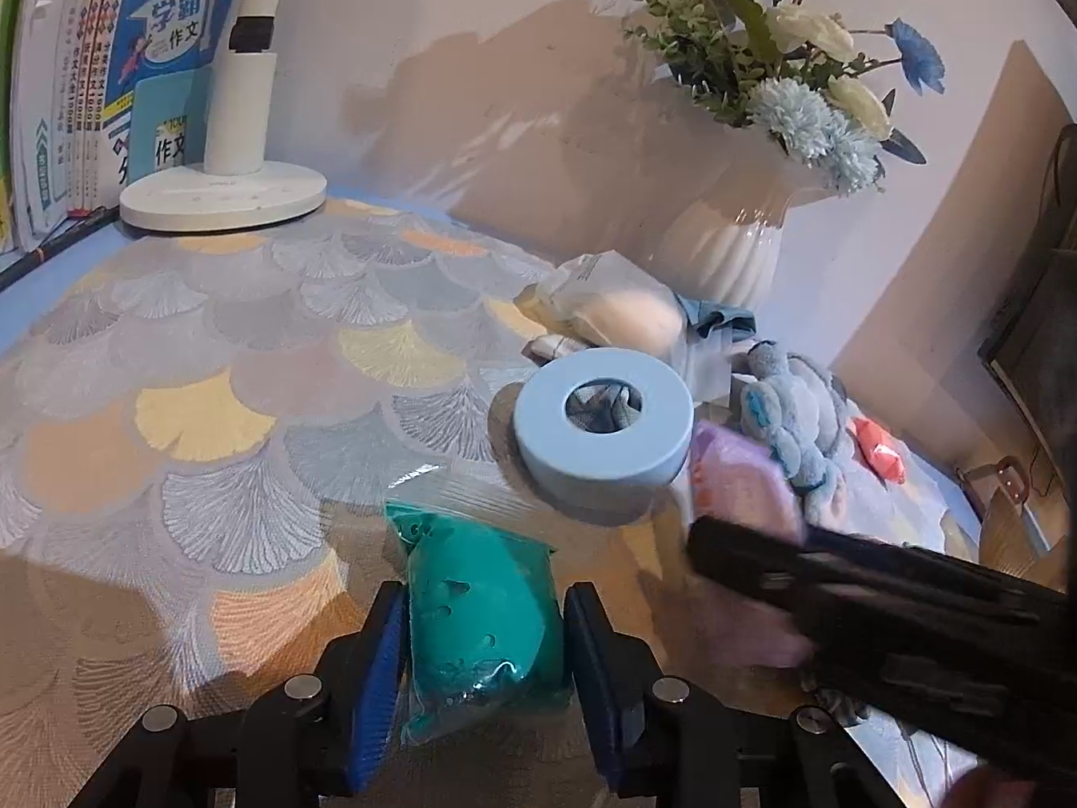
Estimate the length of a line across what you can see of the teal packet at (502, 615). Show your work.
True span ≈ 3.4 cm
Edges: (409, 622), (558, 611)
Apparent span = √((558 − 409)² + (622 − 611)²) = 149 px
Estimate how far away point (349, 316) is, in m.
0.216
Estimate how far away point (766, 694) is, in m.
0.148
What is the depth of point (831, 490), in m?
0.229
